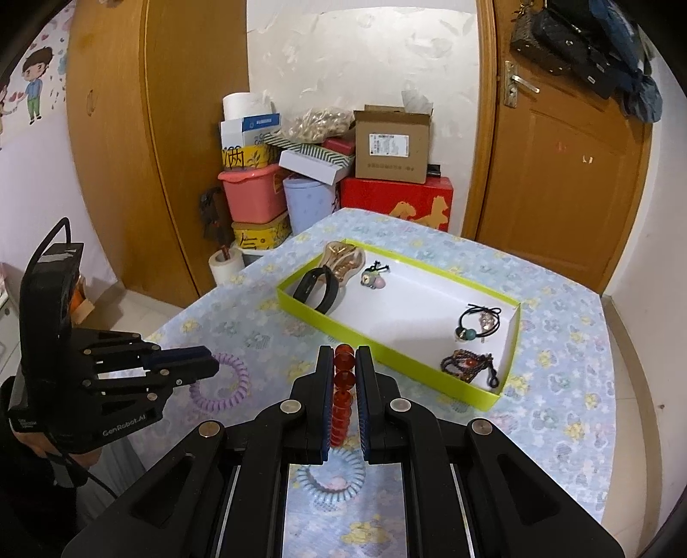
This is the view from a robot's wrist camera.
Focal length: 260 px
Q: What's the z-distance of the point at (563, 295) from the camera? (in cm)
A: The camera is 34.0 cm from the point at (563, 295).
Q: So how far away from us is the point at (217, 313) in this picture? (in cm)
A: Estimated at 33.9 cm.
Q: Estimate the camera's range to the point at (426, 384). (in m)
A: Close to 0.245 m.
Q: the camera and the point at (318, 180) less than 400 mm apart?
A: no
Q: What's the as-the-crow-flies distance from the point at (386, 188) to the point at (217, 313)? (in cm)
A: Looks like 73.1 cm.
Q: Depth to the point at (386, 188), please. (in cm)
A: Somewhere near 86.7 cm.
